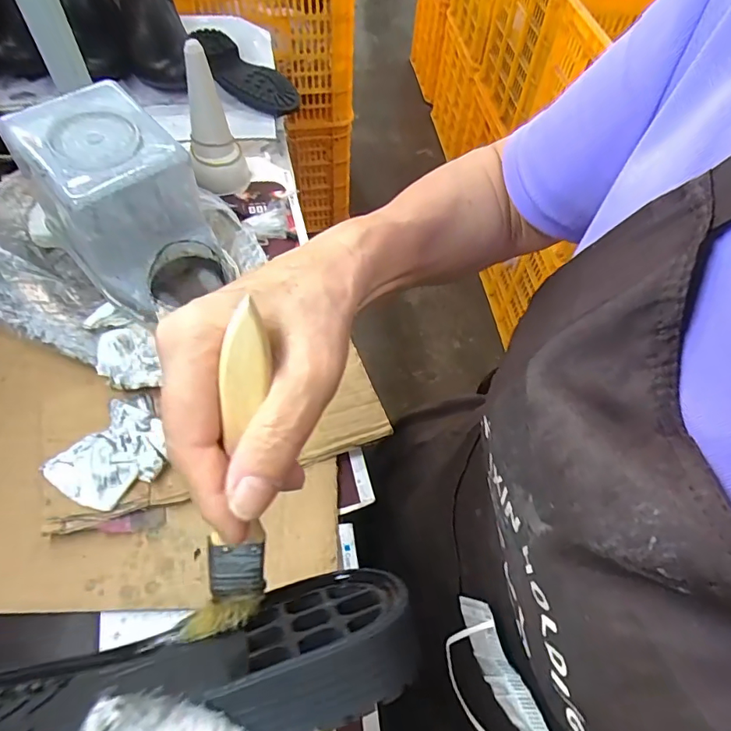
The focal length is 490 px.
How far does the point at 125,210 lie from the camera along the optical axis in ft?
1.22

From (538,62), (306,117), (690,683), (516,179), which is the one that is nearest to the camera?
(690,683)

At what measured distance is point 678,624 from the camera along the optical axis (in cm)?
15.0

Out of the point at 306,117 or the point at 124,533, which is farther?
the point at 306,117

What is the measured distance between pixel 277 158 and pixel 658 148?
51.1 centimetres

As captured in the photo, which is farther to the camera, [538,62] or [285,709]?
[538,62]

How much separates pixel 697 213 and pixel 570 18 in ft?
3.48

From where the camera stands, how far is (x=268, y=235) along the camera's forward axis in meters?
0.52

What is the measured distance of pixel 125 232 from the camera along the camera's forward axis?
38.4 centimetres

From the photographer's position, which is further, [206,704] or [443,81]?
[443,81]

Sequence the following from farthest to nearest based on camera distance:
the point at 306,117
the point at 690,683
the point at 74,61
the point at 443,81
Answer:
the point at 443,81 → the point at 306,117 → the point at 74,61 → the point at 690,683

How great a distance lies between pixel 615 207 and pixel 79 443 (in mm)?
389

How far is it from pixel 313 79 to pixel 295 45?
3.86 inches

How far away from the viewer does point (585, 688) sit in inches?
7.26

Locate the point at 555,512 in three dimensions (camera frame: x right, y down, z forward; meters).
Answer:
(0.070, 0.054, 0.179)

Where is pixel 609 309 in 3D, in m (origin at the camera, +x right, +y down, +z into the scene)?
(0.095, -0.022, 0.191)

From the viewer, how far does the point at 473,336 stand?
148.2 cm

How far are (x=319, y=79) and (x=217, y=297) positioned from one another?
1295mm

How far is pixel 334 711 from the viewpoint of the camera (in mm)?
164

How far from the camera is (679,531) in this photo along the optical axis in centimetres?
13.7

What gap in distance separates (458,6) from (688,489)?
1.98 metres

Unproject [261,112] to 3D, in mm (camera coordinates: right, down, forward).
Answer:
(-147, -358, 691)

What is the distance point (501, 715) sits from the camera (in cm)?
29.6
